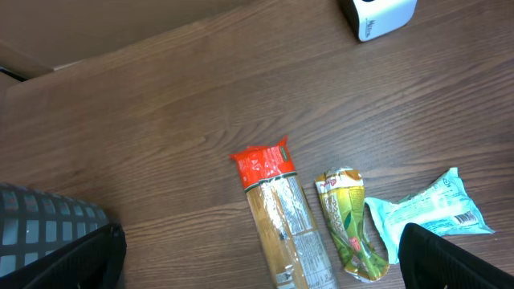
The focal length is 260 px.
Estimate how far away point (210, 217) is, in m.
0.415
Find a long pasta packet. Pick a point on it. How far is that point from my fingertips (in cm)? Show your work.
Where the fingertips would meet: pixel (255, 237), depth ≈ 9.5 cm
Long pasta packet: pixel (295, 252), depth ≈ 33.6 cm
Forward = object depth - fingertip depth = 33.6 - 9.5 = 24.1 cm
Right of the fingertips ≈ 4.8 cm
Down from the fingertips ≈ 10.4 cm
Straight-line distance = √(forward² + right² + down²) = √(24.1² + 4.8² + 10.4²) = 26.7 cm
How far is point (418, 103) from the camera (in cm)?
39.1
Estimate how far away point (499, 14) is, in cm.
40.2
